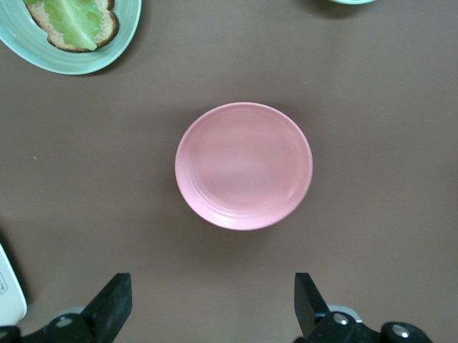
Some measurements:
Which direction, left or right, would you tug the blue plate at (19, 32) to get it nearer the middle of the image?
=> right
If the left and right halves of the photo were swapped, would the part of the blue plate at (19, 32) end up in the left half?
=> no
